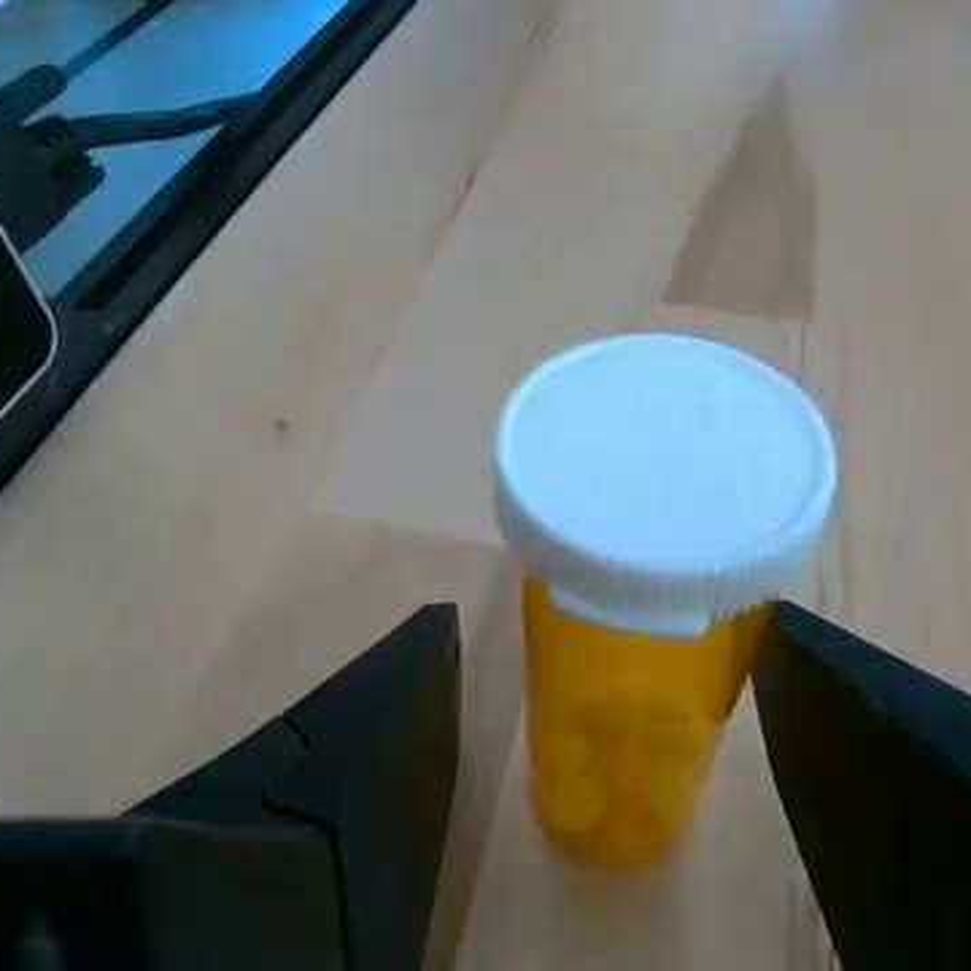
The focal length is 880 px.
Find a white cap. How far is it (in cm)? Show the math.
Pixel: (667, 462)
Endpoints: (497, 485), (834, 485)
Size in the image = 834 - 497 = 337 px
Real size: about 2.5 cm
Depth = focal length * real size / size in the image = 880 * 2.5 / 337 = 6.5 cm
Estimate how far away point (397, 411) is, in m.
0.160
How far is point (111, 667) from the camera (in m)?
0.124
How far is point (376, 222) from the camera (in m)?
0.202
